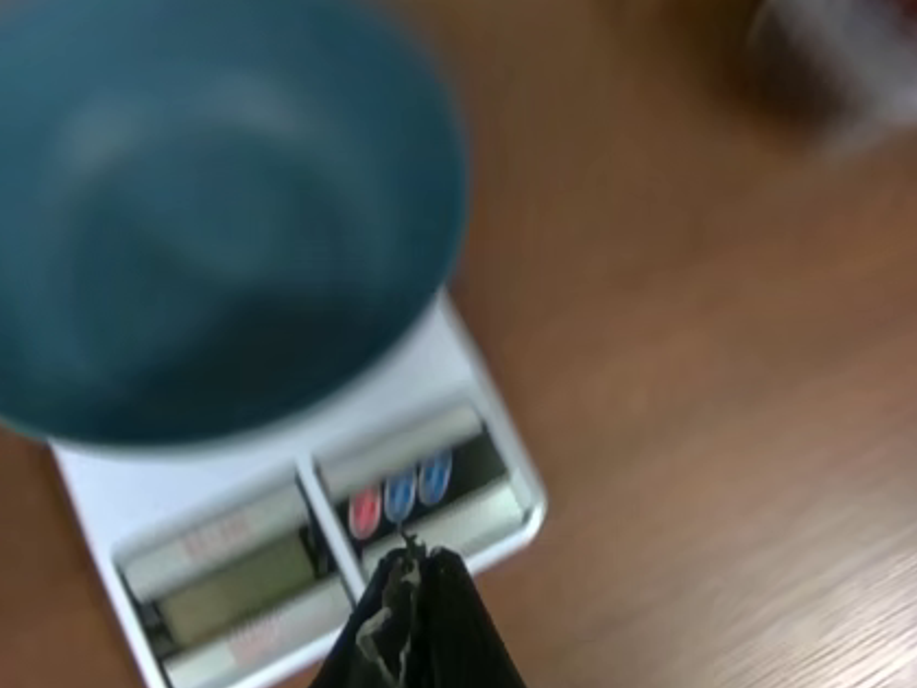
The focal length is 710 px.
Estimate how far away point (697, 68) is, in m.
0.378
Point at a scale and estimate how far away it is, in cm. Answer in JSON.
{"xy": [243, 529], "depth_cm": 25.5}
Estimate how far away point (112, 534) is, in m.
0.247
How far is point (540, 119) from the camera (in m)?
0.354
